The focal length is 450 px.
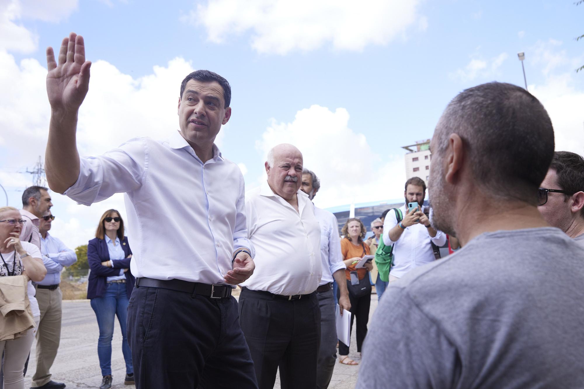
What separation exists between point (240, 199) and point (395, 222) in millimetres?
2723

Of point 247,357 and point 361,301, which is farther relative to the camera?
point 361,301

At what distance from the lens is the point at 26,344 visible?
13.8ft

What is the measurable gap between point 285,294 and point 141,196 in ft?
5.09

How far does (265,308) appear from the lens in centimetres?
337

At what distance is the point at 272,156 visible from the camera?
4004mm

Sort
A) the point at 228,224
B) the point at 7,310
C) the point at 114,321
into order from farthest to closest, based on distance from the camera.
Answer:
the point at 114,321 → the point at 7,310 → the point at 228,224

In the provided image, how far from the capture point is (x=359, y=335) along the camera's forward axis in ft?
22.3

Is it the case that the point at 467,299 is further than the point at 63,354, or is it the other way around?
the point at 63,354

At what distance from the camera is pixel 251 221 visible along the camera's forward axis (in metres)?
3.73

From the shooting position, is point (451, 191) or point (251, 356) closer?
point (451, 191)

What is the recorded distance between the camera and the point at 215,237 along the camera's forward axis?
7.89 ft

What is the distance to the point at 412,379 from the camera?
92 centimetres

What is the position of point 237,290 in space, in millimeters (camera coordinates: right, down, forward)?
(-2295, 4061, 19062)

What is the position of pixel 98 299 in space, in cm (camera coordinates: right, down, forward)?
(-242, 132, 567)

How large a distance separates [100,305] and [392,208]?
3793 millimetres

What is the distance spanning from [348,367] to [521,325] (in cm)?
541

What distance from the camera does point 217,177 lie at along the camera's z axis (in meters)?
2.62

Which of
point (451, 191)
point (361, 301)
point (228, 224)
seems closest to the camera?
point (451, 191)

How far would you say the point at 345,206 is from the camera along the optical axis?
24812mm

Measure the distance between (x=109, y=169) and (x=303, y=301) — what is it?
196 cm

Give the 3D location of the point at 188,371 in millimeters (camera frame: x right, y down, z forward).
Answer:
(-493, 841, 2154)

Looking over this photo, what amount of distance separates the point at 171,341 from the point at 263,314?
1.30 metres
